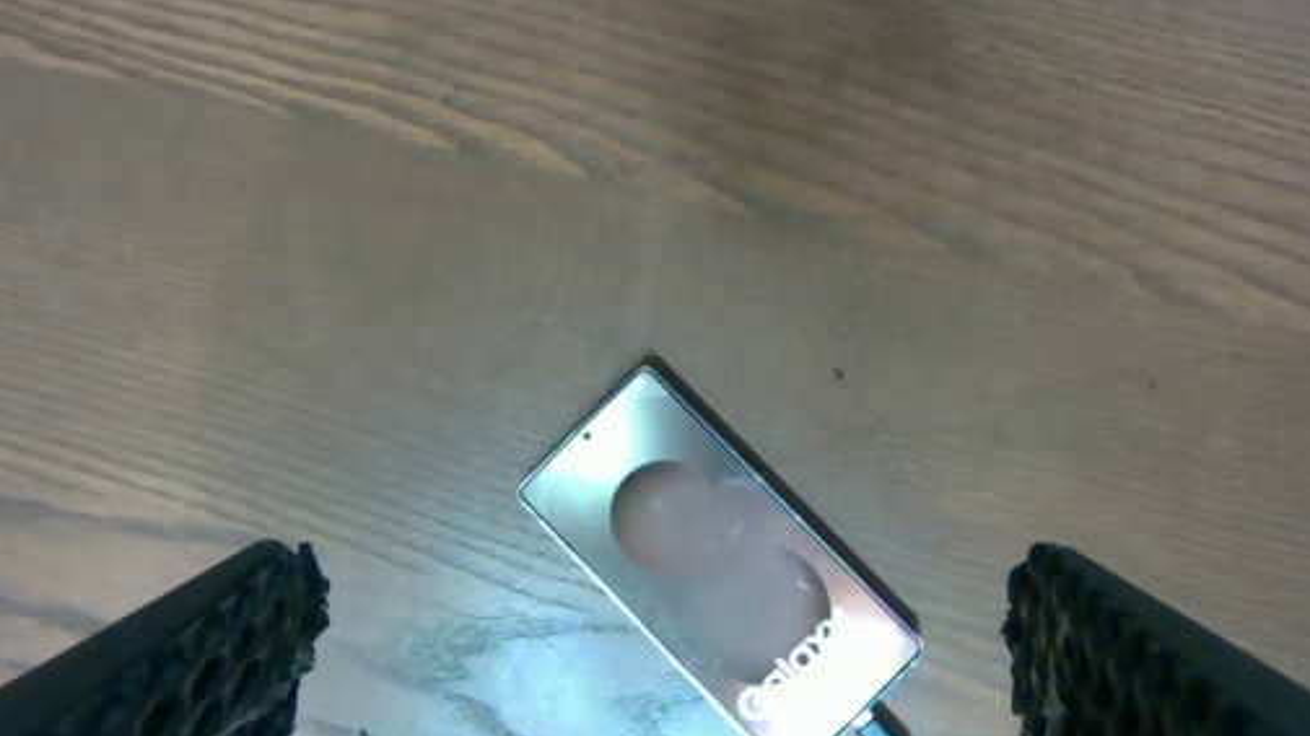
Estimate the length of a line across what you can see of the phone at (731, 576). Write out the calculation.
Actual size ≈ 16.3 cm
Opposite edges: (583, 421), (862, 713)
Size in pixels = √((862 - 583)² + (713 - 421)²) = 404 px
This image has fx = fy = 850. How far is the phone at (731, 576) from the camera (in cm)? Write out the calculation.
Depth = focal length · actual size / size in pixels = 850 · 16.3 / 404 = 34.3 cm
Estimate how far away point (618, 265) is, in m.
0.364
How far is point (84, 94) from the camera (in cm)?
37.8
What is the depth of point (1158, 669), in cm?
7.2
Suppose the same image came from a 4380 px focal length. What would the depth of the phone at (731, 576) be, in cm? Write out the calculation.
Depth = focal length · actual size / size in pixels = 4380 · 16.3 / 404 = 176.7 cm
